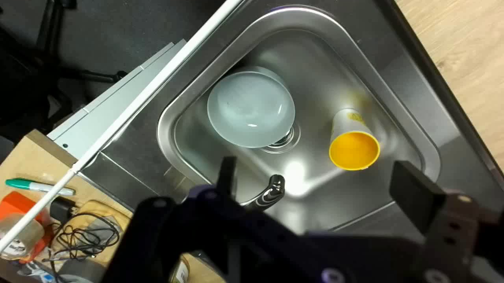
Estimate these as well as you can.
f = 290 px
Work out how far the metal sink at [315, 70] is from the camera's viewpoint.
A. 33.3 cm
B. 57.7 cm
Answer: B
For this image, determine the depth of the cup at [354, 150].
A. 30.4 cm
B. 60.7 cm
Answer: B
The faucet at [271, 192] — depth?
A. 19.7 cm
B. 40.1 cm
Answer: B
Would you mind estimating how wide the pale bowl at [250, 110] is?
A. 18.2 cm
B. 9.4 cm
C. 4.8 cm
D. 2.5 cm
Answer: A
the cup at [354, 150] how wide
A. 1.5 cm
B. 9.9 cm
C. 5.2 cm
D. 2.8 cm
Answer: B
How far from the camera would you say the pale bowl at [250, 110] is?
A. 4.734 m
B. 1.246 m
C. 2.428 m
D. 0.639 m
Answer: D
